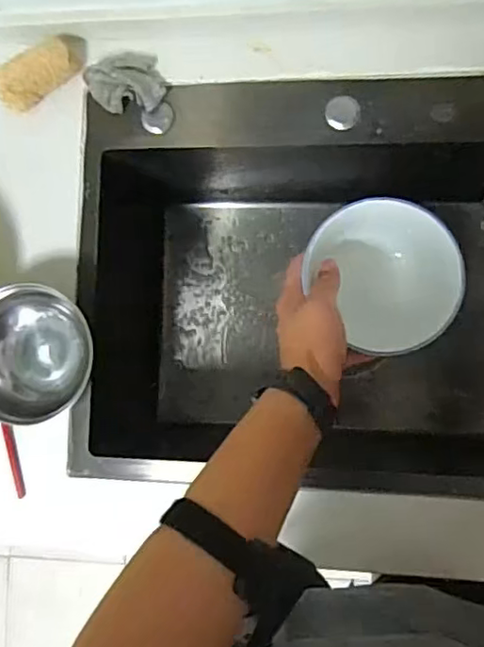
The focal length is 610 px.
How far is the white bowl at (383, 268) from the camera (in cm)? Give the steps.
Edge pixels: (301, 277), (465, 277)
Actual size ≈ 14.4 cm
Size in pixels = 465 − 301 = 164 px
Depth = focal length × actual size ÷ size in pixels = 610 × 14.4 ÷ 164 = 53.6 cm
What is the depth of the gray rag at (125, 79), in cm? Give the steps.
Edge pixels: (85, 84), (167, 84)
Actual size ≈ 9.2 cm
Size in pixels = 167 − 85 = 82 px
Depth = focal length × actual size ÷ size in pixels = 610 × 9.2 ÷ 82 = 68.4 cm
